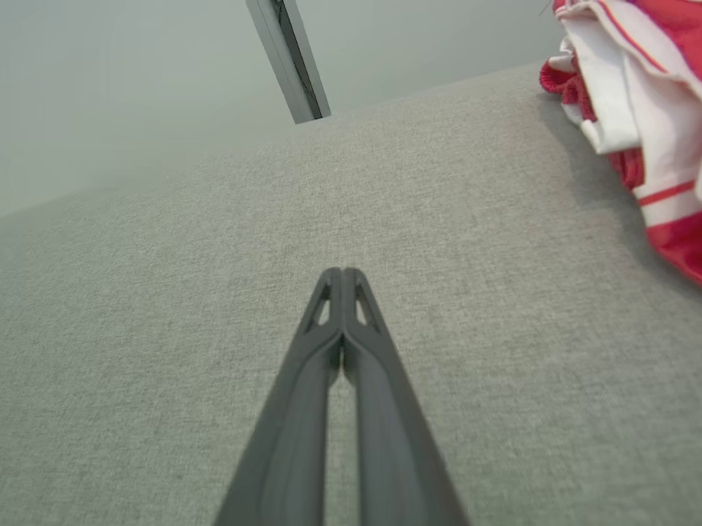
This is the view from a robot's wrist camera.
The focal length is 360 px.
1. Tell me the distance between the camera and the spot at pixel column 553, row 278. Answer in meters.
0.149
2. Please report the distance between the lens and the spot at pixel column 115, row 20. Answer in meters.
0.544
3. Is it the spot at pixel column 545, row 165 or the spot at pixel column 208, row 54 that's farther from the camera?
spot at pixel column 208, row 54
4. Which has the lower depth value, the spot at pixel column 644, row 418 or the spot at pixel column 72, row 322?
spot at pixel column 644, row 418
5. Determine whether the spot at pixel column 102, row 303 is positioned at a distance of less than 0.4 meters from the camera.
Yep.
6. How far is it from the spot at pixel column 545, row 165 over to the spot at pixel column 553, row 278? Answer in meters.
0.083
